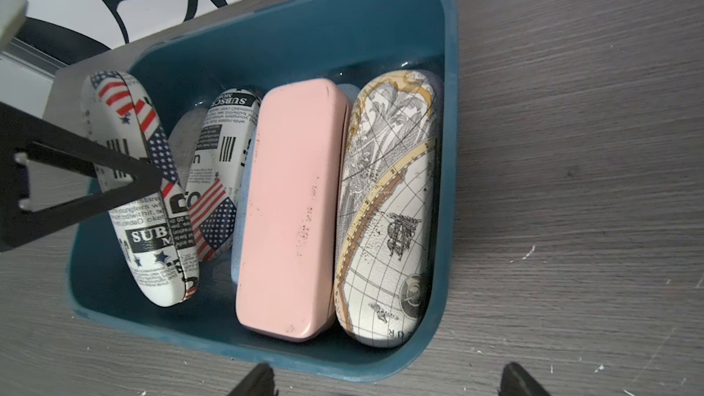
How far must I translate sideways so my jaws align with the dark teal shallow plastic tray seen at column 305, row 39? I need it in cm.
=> Left 7.8 cm.
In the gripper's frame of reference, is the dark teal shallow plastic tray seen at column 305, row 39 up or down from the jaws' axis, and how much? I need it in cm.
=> Up 9.7 cm.
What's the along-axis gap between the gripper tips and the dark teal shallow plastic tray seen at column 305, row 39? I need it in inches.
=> 9.0 in.
